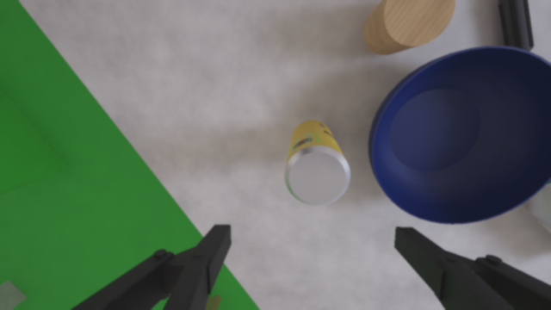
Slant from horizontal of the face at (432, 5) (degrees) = 0
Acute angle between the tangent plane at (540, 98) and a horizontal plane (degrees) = 73
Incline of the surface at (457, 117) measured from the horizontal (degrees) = 0
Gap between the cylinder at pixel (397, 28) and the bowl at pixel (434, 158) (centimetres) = 1.8
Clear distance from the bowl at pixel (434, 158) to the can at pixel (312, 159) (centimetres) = 3.2
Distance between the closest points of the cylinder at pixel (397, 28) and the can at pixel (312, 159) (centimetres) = 9.9
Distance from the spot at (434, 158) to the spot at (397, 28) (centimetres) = 17.5
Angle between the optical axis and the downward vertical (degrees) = 19
